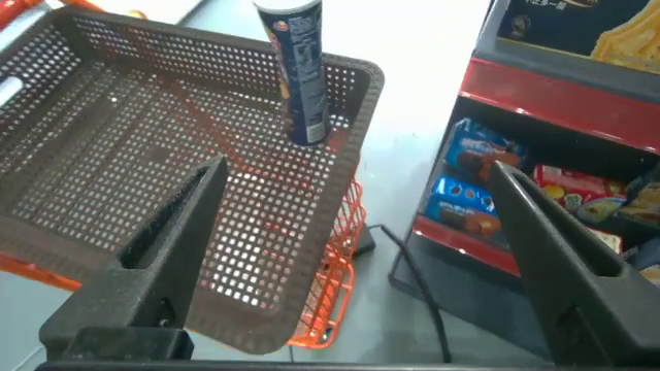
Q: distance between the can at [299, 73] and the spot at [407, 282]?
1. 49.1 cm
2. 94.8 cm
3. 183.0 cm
2
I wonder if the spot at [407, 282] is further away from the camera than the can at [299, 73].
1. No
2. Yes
2
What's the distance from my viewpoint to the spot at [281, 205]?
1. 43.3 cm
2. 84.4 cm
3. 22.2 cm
1
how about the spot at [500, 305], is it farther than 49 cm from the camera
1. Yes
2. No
1
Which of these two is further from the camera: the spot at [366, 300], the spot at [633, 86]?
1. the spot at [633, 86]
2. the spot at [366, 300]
2
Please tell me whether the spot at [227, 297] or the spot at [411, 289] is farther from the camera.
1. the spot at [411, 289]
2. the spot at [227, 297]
1
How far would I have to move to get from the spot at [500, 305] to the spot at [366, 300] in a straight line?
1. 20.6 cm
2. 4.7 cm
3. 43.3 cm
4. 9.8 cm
3
